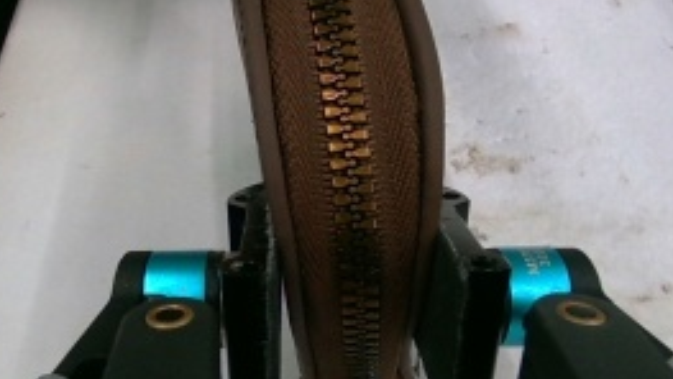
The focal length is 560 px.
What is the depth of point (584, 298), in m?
0.078
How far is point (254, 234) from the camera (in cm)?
9.7
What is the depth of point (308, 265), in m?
0.094
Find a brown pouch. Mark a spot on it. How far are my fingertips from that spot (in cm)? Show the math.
Where the fingertips would meet: pixel (343, 293), depth ≈ 11.2 cm
Brown pouch: pixel (331, 21), depth ≈ 8.5 cm
Ahead = object depth - fingertip depth = 8.5 - 11.2 = -2.7 cm
Right of the fingertips ≈ -0.4 cm
Down from the fingertips ≈ -4.3 cm
Total distance = √(ahead² + right² + down²) = √((-2.7)² + (-0.4)² + (-4.3)²) = 5.1 cm
